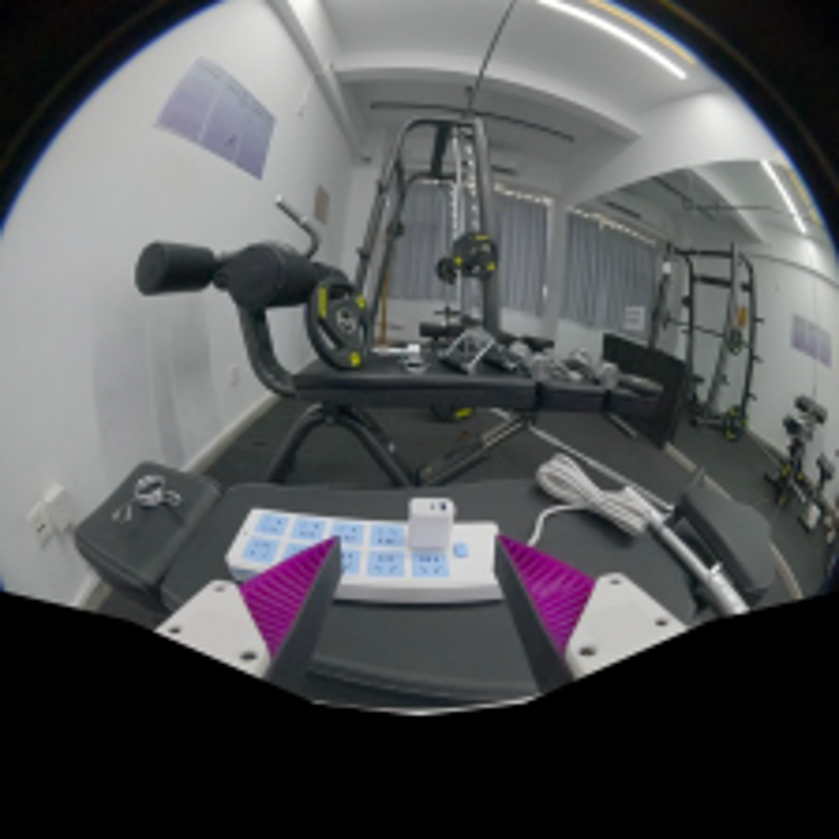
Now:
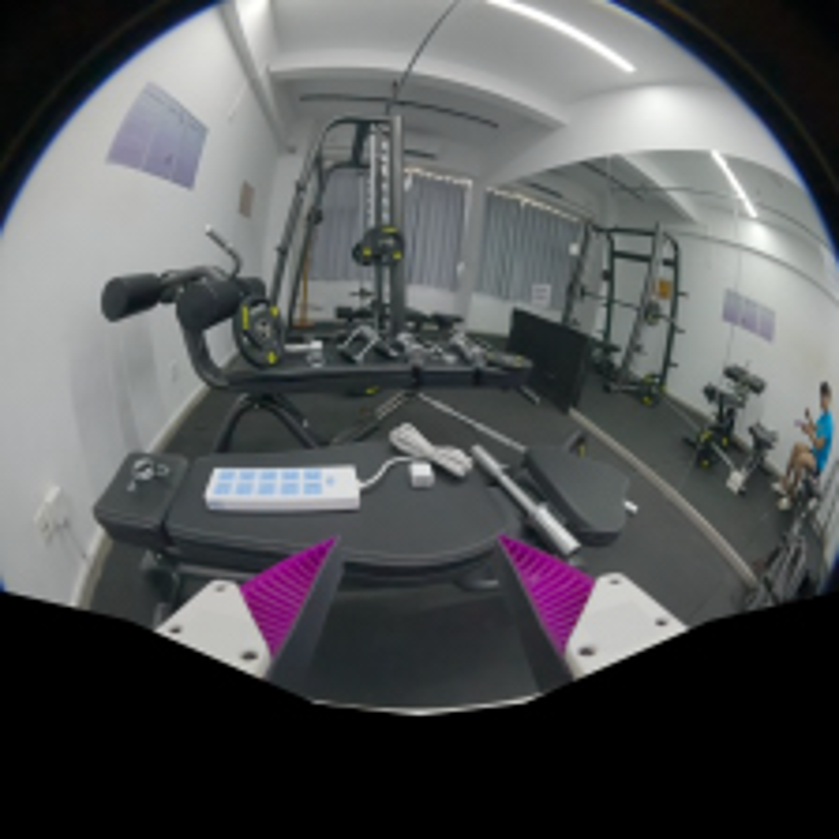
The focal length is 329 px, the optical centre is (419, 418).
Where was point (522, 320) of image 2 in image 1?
[614, 347]
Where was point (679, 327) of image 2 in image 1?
[758, 356]
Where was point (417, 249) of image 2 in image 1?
[502, 270]
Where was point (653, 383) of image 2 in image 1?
[736, 417]
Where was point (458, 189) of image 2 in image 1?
[540, 208]
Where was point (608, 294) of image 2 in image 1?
[689, 321]
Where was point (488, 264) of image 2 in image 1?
[573, 287]
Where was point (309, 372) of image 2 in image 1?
[404, 380]
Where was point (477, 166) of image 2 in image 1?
[557, 184]
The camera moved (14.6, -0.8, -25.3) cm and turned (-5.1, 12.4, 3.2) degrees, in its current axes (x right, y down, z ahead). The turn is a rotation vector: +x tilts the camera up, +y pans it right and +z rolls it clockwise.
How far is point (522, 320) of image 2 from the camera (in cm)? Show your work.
Match in image 1: (614, 347)
Lens distortion: too large to triangulate
Depth ≈ 321.9 cm
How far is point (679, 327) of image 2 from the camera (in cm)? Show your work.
Match in image 1: (758, 356)
Lens distortion: too large to triangulate
Depth ≈ 339.6 cm
